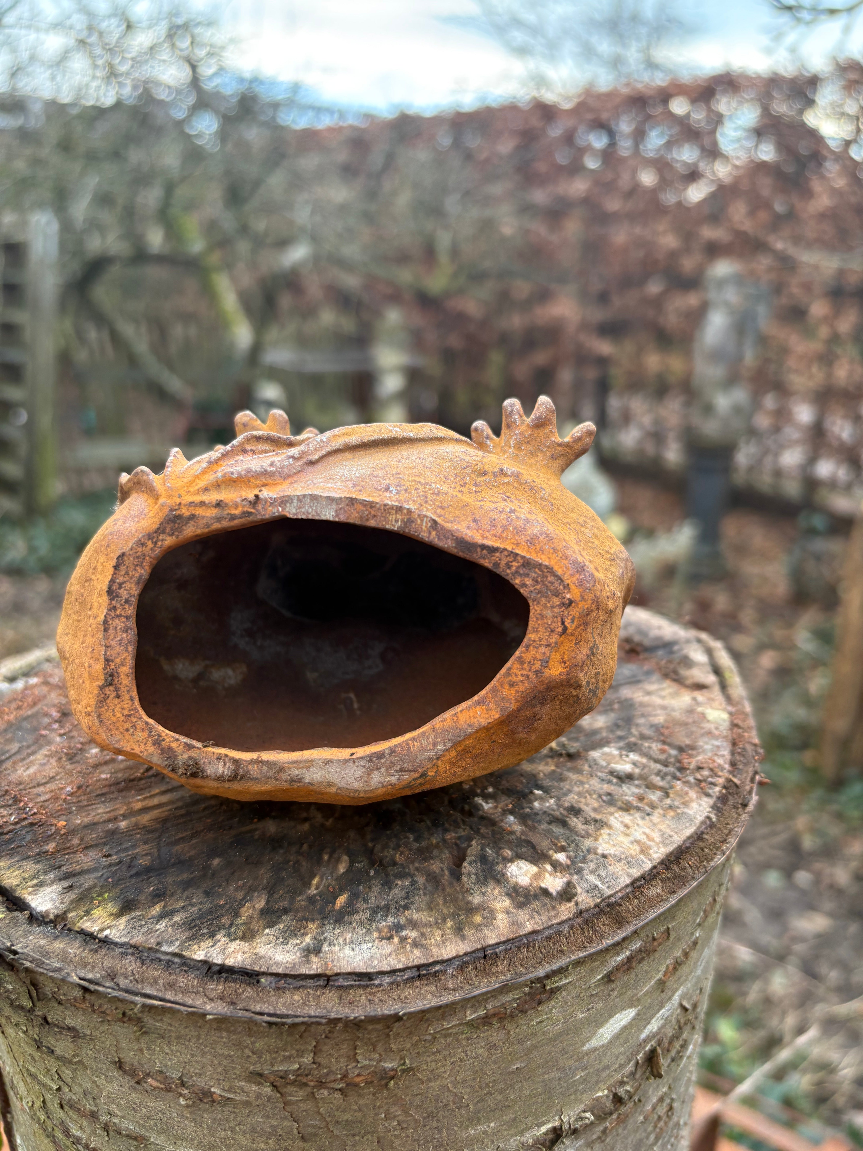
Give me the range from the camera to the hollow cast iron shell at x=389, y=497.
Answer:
25.7 cm, roughly.
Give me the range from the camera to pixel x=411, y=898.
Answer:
26.5 cm, roughly.
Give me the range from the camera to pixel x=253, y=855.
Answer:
27.9 cm, roughly.
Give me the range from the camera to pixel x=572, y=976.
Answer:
25.7 cm, roughly.
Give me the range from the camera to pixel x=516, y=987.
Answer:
25.1 cm, roughly.
